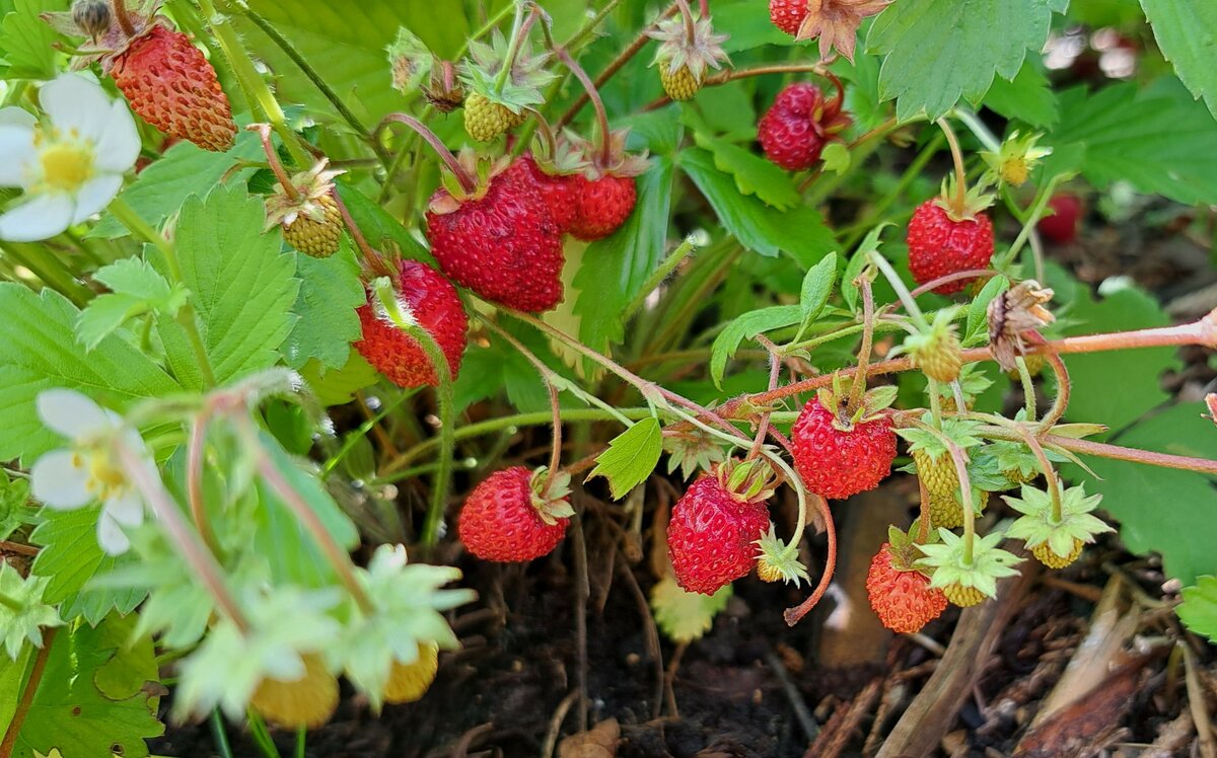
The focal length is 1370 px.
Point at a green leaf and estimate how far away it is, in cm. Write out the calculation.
Location: (625, 259)
Edges: (585, 342), (668, 159)
Size in pixels = √((668 - 585)² + (342 - 159)²) = 201 px
Real size ≈ 2.6 cm
Depth = focal length × real size / size in pixels = 1370 × 2.6 / 201 = 17.7 cm
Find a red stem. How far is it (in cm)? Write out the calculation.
Location: (828, 565)
Edges: (792, 625), (827, 502)
Size in pixels = √((827 - 792)² + (625 - 502)²) = 128 px
Real size ≈ 1.4 cm
Depth = focal length × real size / size in pixels = 1370 × 1.4 / 128 = 15.0 cm
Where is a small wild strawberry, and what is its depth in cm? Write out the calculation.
Location: (499, 240)
Edges: (449, 182), (555, 305)
Size in pixels = √((555 - 449)² + (305 - 182)²) = 162 px
Real size ≈ 1.9 cm
Depth = focal length × real size / size in pixels = 1370 × 1.9 / 162 = 16.1 cm
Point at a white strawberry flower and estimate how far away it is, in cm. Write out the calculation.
Location: (90, 465)
Edges: (57, 389), (126, 551)
Size in pixels = √((126 - 57)² + (551 - 389)²) = 176 px
Real size ≈ 1.4 cm
Depth = focal length × real size / size in pixels = 1370 × 1.4 / 176 = 10.9 cm
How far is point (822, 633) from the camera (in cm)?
19.7
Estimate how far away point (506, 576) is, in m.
0.200
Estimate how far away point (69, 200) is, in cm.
12.2
